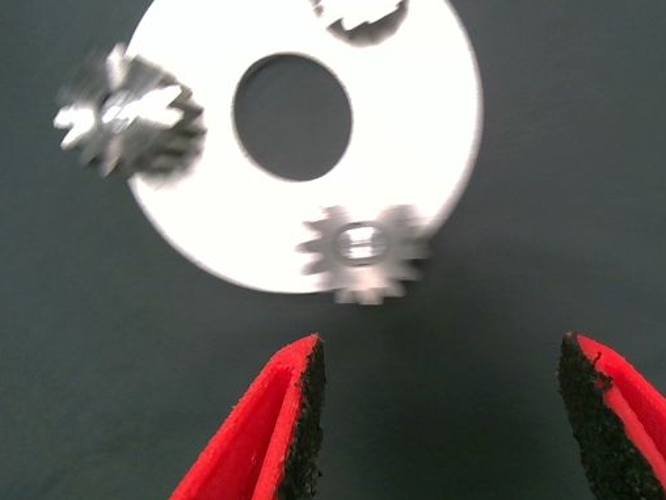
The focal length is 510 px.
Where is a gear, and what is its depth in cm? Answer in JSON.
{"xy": [130, 120], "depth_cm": 15.8}
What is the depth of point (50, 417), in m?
0.20
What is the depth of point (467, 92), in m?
0.18
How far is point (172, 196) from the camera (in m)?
0.19
